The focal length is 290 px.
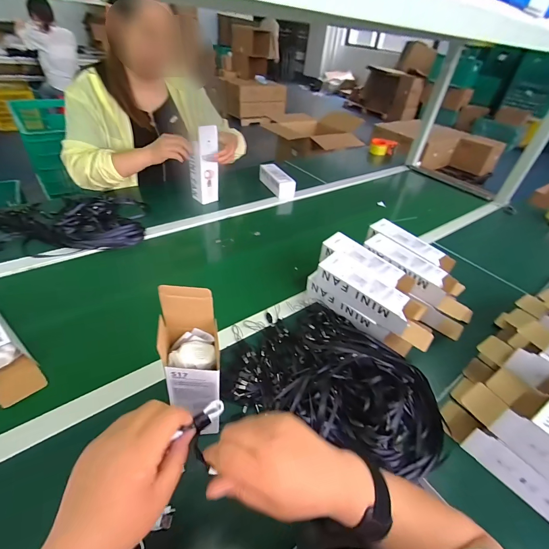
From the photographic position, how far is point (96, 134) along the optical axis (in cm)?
92.8

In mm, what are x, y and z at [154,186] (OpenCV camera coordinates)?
(-460, -339, 1122)

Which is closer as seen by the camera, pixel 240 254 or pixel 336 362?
pixel 336 362

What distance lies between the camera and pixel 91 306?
0.63 m

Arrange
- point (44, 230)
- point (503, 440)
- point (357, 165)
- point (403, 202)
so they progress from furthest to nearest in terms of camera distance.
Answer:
point (357, 165)
point (403, 202)
point (44, 230)
point (503, 440)

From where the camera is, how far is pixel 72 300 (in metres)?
0.61

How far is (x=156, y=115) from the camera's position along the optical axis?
1.03 meters

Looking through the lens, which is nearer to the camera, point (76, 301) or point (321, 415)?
point (321, 415)

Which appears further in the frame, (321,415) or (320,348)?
(320,348)

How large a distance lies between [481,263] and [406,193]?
0.57 meters

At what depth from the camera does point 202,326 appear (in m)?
0.36

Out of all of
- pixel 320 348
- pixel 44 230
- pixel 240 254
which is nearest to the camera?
pixel 320 348

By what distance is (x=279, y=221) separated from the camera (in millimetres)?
1177

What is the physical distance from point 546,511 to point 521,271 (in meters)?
0.82

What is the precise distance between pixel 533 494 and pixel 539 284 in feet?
2.29

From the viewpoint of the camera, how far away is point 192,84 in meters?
1.10

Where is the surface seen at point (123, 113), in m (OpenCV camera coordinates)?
(-0.483, -0.516, 0.936)

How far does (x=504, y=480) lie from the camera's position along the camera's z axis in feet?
1.40

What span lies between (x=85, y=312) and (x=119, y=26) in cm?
82.1

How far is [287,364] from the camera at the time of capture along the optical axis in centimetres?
53.4

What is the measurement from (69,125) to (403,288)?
3.522ft

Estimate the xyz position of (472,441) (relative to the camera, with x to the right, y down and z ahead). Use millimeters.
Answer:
(306, 258, 451)

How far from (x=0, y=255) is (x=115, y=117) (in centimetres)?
52.6
